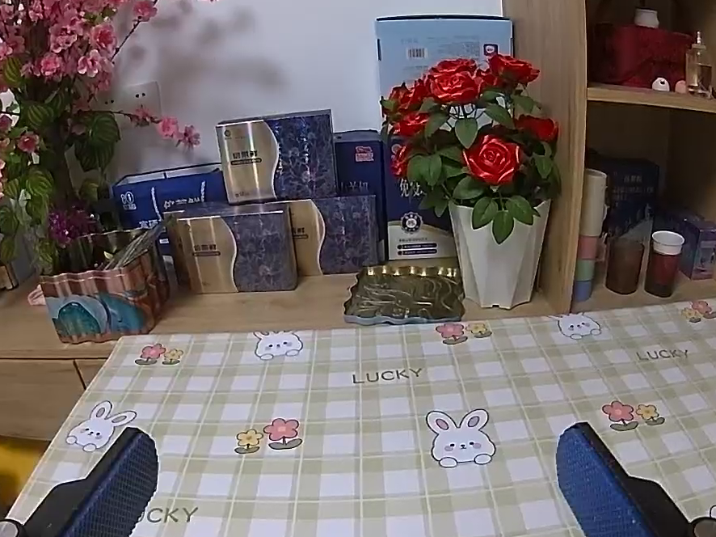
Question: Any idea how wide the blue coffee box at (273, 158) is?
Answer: about 21.2 cm

